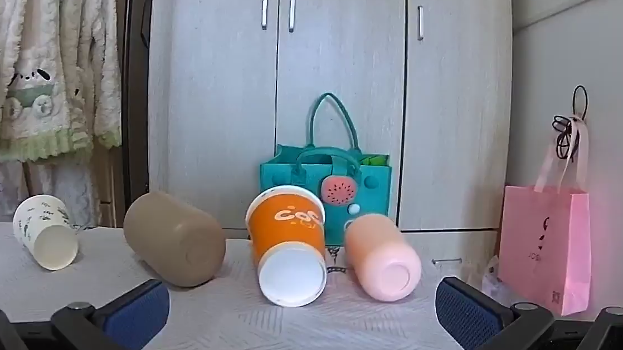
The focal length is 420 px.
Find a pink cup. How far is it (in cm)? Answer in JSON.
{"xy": [383, 257], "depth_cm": 36.2}
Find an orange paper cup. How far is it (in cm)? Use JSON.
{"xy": [291, 246], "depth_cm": 34.9}
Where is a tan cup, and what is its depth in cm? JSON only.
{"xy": [176, 239], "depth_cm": 36.0}
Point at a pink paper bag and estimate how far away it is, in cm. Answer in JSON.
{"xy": [547, 241], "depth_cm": 80.9}
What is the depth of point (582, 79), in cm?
78.2
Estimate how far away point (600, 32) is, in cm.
68.6
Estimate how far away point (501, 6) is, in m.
1.062
